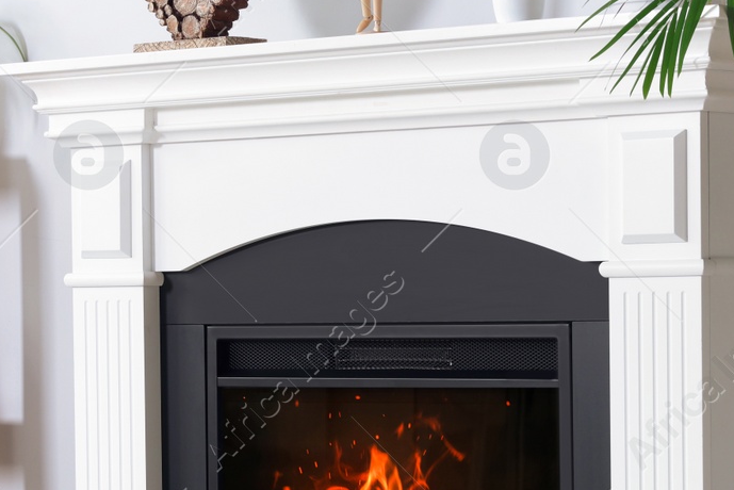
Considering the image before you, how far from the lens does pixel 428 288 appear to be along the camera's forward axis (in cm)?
324

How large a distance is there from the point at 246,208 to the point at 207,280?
0.17m

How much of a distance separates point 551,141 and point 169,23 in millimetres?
827

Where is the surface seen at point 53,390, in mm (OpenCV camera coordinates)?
(-661, 306, 3988)

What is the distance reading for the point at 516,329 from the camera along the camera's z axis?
3.17m

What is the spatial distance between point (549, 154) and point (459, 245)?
0.22 meters

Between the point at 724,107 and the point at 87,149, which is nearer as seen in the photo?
the point at 724,107

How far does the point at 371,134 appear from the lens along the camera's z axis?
10.8ft

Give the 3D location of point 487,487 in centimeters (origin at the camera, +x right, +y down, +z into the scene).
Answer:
(21, 41, 324)

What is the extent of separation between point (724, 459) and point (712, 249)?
0.33 m

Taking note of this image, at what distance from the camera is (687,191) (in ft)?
9.78

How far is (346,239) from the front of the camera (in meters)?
3.33

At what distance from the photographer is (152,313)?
353 cm

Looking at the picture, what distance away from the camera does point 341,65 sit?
10.7ft

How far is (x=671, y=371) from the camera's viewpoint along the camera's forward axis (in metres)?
2.99

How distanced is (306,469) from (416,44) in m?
0.80

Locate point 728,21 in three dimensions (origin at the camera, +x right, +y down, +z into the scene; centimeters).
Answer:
(55, -34, 294)

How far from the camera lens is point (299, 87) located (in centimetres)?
331

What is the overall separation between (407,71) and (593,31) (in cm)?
35
